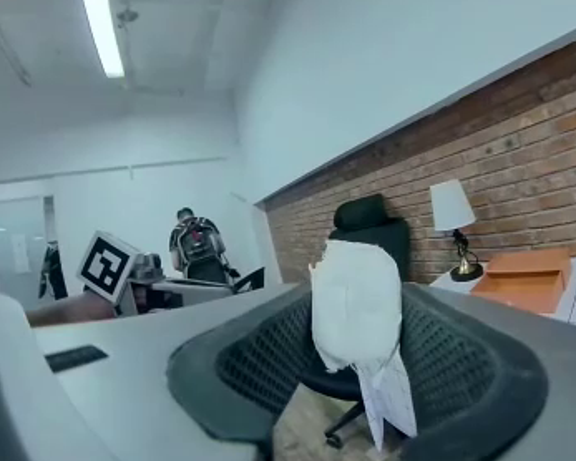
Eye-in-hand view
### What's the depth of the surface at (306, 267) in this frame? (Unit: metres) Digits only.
2.63

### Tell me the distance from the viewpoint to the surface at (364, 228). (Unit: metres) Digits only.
1.38

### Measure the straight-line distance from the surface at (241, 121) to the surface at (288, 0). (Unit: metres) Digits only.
1.87

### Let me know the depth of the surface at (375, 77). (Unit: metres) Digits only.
0.94

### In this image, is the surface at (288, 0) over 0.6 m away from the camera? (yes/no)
yes

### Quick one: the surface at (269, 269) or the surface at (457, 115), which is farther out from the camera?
surface at (269, 269)

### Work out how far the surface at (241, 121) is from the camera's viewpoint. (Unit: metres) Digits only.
3.25

